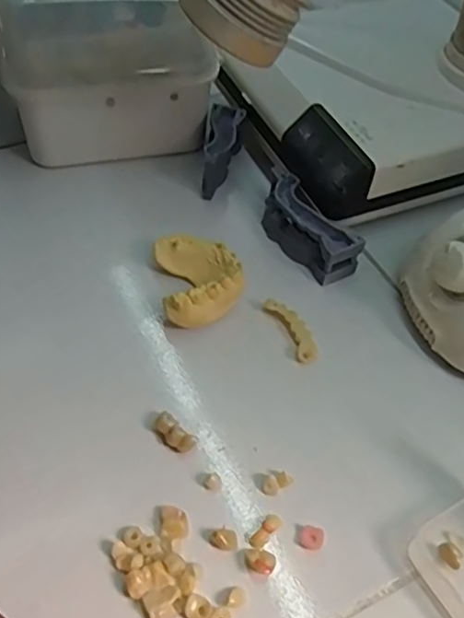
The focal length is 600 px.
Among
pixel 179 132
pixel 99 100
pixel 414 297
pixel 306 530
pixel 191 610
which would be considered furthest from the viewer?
pixel 179 132

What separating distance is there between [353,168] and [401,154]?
3.6cm

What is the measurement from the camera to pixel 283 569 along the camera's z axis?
30.0 centimetres

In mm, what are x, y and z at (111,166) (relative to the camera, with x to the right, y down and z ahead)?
(-97, -115, 477)

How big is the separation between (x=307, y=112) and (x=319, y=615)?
31.5 centimetres

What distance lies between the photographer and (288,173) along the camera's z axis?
432 mm

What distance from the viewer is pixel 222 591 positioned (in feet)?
0.956

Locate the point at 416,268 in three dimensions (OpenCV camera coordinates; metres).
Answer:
(0.117, -0.026, 0.391)

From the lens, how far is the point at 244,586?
294mm

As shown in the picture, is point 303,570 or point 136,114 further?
point 136,114

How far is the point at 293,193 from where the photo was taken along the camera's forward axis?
0.423 meters

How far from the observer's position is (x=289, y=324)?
38.7 cm

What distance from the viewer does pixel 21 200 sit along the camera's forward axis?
0.482 metres

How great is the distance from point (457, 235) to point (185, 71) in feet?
0.725

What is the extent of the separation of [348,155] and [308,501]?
22.0cm

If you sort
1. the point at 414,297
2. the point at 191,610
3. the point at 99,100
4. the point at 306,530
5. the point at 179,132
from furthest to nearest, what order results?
the point at 179,132
the point at 99,100
the point at 414,297
the point at 306,530
the point at 191,610

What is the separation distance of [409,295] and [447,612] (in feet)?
0.593

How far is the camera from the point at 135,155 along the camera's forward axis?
47.5cm

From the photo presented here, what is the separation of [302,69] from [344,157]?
9.1 cm

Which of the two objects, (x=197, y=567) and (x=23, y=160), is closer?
(x=197, y=567)

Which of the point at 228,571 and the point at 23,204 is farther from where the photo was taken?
the point at 23,204

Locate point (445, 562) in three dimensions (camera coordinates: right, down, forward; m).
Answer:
(0.105, 0.125, 0.308)

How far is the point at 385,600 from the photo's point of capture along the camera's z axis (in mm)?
298
